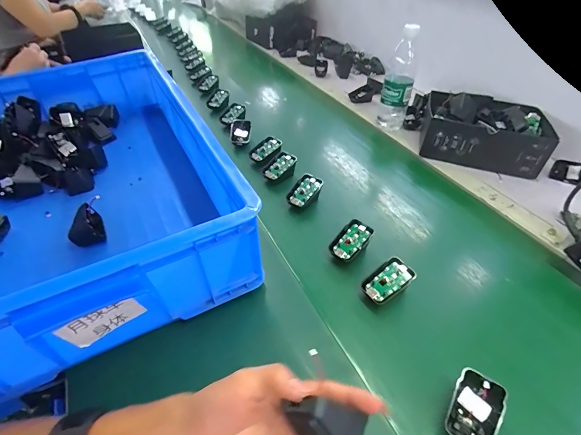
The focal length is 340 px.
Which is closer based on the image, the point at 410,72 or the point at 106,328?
the point at 106,328

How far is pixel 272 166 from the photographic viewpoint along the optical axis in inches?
26.32

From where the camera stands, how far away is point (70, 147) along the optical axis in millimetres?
664

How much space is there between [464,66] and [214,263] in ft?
3.838

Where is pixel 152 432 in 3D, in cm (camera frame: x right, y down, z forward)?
(-11.0, 17.2, 26.8)

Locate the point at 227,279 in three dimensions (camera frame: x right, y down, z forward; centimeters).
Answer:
(-8.0, 7.8, 42.4)

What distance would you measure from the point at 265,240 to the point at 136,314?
21.8 cm

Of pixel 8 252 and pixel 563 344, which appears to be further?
pixel 8 252

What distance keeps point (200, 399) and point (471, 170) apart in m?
0.693

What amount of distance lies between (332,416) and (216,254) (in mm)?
205

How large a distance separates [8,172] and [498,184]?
958 millimetres

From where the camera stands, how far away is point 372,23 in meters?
1.327

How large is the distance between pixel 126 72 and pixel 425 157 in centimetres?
71.6

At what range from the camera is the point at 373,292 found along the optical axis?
454 millimetres

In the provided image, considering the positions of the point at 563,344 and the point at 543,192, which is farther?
the point at 543,192

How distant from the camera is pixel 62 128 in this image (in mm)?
718

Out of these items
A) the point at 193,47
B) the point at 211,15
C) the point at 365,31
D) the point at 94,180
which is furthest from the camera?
the point at 211,15

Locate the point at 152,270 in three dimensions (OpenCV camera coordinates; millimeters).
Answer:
(-141, 54, 344)

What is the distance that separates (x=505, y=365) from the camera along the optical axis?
48.9 cm

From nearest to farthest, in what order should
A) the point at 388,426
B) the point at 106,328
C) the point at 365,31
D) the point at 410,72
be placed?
the point at 388,426, the point at 106,328, the point at 410,72, the point at 365,31

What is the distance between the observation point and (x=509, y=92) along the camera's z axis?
1.117 m

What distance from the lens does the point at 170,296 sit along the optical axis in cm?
39.2

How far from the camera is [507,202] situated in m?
0.636
